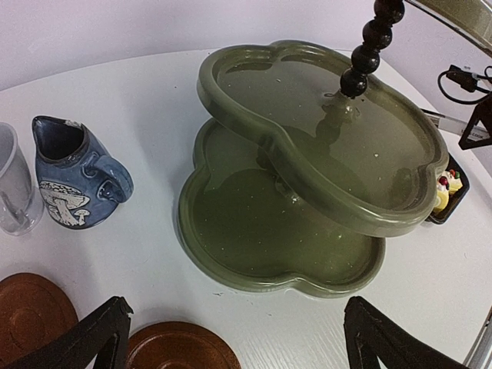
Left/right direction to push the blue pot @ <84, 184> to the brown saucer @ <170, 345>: right.
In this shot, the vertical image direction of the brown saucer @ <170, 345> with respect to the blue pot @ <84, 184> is down.
